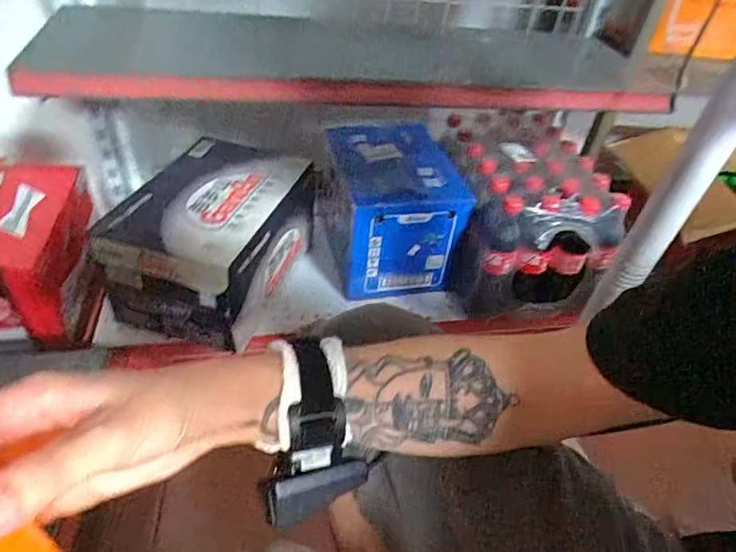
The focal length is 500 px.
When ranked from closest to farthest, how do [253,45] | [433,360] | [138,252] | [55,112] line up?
[433,360]
[138,252]
[253,45]
[55,112]

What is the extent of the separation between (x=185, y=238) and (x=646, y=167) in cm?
118.5

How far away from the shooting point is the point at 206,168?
0.918 meters

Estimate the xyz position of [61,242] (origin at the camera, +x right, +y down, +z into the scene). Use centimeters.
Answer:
(-52.1, -5.8, 85.7)

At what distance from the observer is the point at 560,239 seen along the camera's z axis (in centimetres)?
80.9

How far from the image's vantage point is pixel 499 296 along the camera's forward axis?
2.885 feet

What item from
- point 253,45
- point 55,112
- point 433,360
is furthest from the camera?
point 55,112

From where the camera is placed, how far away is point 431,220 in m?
0.848

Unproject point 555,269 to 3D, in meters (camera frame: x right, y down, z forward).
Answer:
(0.317, -0.011, 0.852)

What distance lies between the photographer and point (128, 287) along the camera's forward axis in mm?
765

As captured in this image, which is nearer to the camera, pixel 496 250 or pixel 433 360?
pixel 433 360

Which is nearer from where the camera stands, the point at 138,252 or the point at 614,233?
the point at 138,252

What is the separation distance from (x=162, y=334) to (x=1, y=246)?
10.62 inches

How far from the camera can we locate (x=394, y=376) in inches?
13.17

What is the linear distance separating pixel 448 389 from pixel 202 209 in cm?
57.3

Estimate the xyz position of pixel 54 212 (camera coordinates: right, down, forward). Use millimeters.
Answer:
(-537, -109, 863)

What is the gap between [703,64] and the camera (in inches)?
30.36

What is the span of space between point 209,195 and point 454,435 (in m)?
0.609

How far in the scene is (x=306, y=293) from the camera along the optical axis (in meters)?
0.890

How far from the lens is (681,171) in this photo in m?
0.456

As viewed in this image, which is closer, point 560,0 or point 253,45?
point 253,45

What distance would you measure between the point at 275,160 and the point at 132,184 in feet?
1.111

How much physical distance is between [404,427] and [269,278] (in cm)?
53.7
